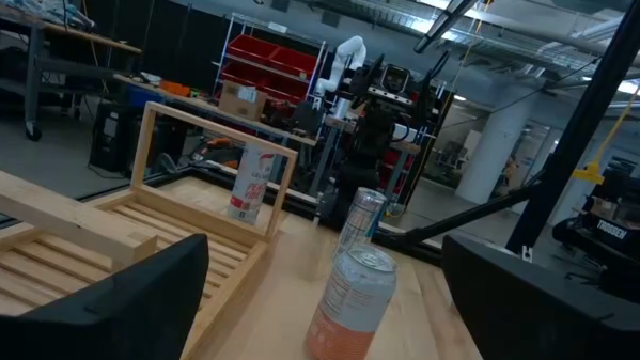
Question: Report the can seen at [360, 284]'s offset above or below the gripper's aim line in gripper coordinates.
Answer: down: 13.4 cm

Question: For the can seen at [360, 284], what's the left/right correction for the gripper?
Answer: right: 4.5 cm

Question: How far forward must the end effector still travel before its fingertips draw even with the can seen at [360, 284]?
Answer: approx. 17.8 cm

